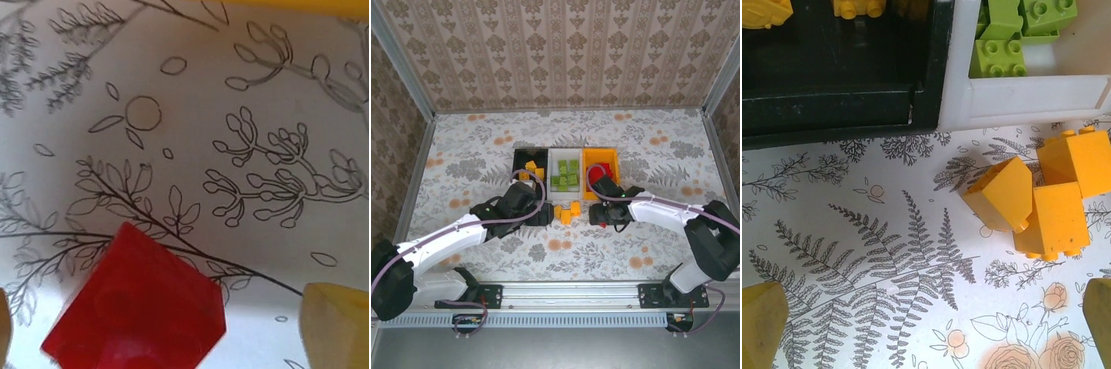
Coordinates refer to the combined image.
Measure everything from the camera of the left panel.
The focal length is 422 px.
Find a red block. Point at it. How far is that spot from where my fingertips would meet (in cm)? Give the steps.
Where the fingertips would meet: at (155, 304), depth ≈ 9.3 cm
Red block: at (134, 317), depth ≈ 9.1 cm
Forward = object depth − fingertip depth = 9.1 − 9.3 = -0.2 cm
Right of the fingertips ≈ -0.5 cm
Down from the fingertips ≈ 0.2 cm
Distance = √(forward² + right² + down²) = √((-0.2)² + (-0.5)² + 0.2²) = 0.6 cm
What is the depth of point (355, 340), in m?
0.071
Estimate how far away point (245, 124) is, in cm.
10.3
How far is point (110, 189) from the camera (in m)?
0.109
